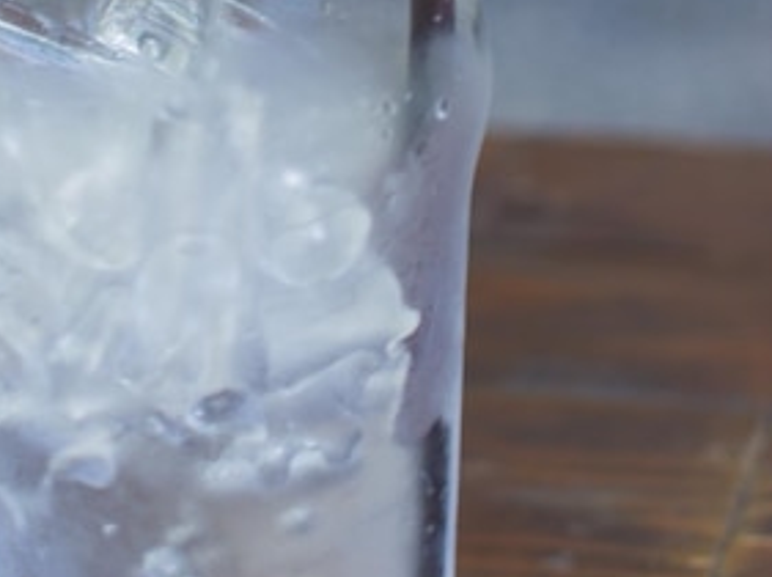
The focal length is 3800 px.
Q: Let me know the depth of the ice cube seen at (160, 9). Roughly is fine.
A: approx. 57 centimeters
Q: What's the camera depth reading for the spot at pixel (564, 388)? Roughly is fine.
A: approx. 74 centimeters
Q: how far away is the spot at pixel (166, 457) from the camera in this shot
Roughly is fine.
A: approx. 57 centimeters
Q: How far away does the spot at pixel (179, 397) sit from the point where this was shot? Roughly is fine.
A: approx. 56 centimeters
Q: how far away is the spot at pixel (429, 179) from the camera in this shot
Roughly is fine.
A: approx. 57 centimeters
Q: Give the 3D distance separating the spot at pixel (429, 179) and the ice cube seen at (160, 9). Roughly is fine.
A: approx. 5 centimeters
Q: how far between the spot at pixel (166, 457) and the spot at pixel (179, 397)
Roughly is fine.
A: approx. 1 centimeter
